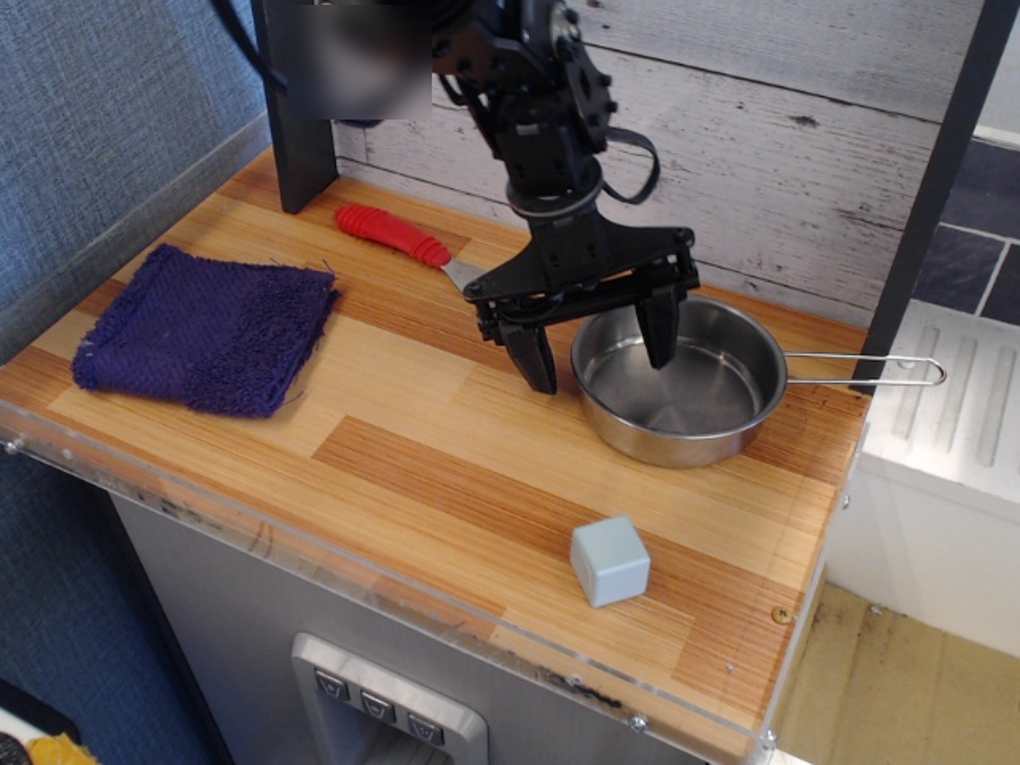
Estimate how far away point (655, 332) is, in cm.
44.0
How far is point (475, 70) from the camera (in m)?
0.317
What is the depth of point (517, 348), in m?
0.439
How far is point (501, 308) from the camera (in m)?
0.434
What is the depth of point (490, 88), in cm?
33.6
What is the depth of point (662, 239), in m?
0.421
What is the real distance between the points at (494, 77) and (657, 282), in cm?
13.6
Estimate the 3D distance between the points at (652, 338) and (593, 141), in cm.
10.9
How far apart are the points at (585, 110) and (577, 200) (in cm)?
3.8
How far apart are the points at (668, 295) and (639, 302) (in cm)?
1.3
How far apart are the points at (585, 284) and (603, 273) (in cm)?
0.9
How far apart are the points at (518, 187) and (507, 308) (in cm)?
6.6
